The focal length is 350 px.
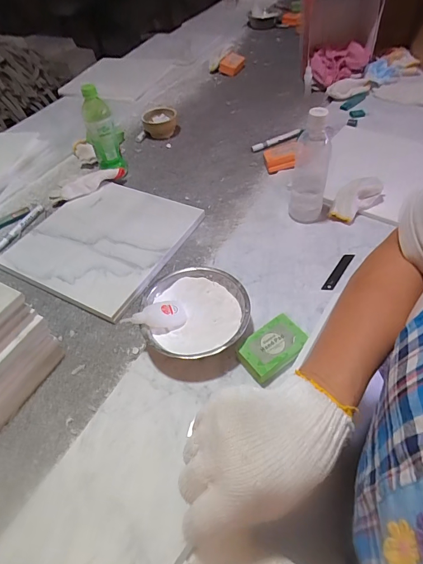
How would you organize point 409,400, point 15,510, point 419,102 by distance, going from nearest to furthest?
point 409,400, point 15,510, point 419,102

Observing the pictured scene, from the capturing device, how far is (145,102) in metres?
1.18

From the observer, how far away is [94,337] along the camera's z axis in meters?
0.59

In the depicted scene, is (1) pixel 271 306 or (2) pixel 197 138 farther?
(2) pixel 197 138

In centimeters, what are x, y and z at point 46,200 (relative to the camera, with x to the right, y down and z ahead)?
(-39.3, -19.4, 84.6)

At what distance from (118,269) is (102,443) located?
302 millimetres

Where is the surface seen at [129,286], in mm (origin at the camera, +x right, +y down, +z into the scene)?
(-144, 8, 624)

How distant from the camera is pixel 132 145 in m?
1.00

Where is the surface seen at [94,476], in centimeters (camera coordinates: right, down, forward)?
(-14.4, 23.9, 43.6)

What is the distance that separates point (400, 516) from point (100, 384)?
16.78 inches

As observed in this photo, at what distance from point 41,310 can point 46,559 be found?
0.38 metres

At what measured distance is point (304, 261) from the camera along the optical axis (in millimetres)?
635

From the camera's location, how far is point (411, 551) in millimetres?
190

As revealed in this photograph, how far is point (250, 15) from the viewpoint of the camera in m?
1.75

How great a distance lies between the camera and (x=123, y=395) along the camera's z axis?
1.667ft

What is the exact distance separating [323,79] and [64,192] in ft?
2.76

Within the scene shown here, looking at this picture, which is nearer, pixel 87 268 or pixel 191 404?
pixel 191 404

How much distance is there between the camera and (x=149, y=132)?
1008mm

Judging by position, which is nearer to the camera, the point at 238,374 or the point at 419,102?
the point at 238,374

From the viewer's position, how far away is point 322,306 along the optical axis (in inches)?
22.41

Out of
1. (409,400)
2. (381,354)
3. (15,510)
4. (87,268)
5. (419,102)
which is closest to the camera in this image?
(409,400)

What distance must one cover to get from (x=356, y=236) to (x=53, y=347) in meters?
0.56

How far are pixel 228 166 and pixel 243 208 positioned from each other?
169 millimetres
